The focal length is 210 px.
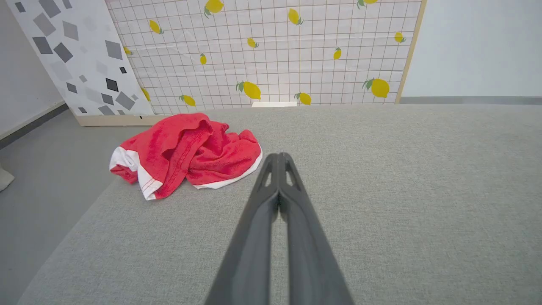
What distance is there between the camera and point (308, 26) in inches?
31.81

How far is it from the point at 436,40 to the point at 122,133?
1679mm

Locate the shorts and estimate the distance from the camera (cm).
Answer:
(186, 152), 29.6 cm

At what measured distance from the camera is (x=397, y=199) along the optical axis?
25.3 cm

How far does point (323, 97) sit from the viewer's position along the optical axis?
97.6 centimetres

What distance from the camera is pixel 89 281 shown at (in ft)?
0.721

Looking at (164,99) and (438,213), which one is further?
(164,99)

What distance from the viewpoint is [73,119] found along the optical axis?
1.423 meters

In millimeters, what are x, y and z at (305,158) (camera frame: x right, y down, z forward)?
(57, 23, 326)

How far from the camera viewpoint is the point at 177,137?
0.967 ft

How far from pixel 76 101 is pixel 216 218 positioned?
1.437 meters

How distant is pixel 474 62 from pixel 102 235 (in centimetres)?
145.3

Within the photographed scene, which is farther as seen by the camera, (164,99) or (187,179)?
(164,99)

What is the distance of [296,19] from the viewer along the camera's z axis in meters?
0.799

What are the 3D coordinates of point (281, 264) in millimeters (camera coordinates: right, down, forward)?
(12, 125, 211)

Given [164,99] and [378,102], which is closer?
[378,102]

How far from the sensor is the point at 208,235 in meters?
0.244

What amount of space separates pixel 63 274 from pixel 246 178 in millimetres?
251
